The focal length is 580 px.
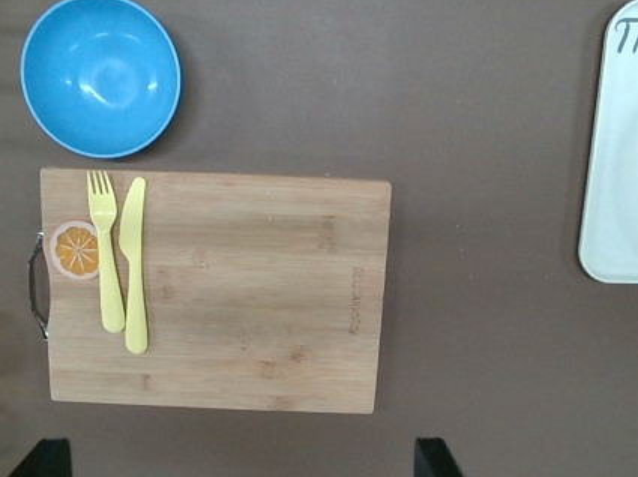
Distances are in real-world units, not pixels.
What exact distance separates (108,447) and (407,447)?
314 millimetres

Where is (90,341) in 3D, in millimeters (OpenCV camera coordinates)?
(-226, 102, 563)

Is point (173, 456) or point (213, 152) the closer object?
point (213, 152)

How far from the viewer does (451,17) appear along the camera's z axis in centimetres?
53.1

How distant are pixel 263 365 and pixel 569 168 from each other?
35.1 cm

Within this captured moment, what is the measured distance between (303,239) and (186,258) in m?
0.113

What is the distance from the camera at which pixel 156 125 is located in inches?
19.85

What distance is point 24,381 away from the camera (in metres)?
0.579

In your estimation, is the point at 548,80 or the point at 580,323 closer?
the point at 548,80

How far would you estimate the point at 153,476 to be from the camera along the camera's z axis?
0.608 m

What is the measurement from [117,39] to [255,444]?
1.383 feet

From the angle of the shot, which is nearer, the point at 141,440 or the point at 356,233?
the point at 356,233

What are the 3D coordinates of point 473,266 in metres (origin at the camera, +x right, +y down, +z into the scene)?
(0.151, 0.027, 0.581)

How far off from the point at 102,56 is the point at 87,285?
216mm

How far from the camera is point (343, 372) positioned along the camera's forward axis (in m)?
0.585

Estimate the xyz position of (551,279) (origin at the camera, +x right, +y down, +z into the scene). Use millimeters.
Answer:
(228, 41, 588)

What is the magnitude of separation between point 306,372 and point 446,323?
14.8 centimetres

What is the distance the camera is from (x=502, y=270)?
583 mm

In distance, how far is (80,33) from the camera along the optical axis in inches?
19.36

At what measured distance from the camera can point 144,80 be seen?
20.30 inches

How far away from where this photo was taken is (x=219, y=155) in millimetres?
544
